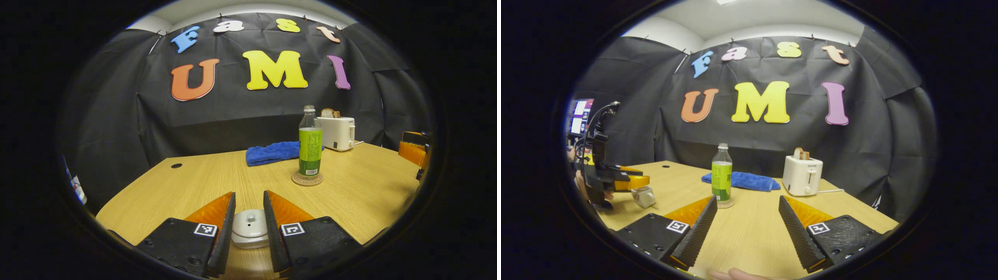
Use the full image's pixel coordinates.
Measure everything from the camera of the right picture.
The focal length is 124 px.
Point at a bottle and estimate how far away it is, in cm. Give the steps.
Pixel: (721, 175)
Endpoints: (711, 176), (731, 175)
Apparent size = sqrt((731 - 711)^2 + (176 - 175)^2) = 20 px
Actual size: about 5.9 cm
Depth = focal length * actual size / apparent size = 124 * 5.9 / 20 = 36.6 cm
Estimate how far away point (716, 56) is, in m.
0.923
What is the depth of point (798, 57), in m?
0.698
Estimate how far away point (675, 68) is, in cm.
106.8
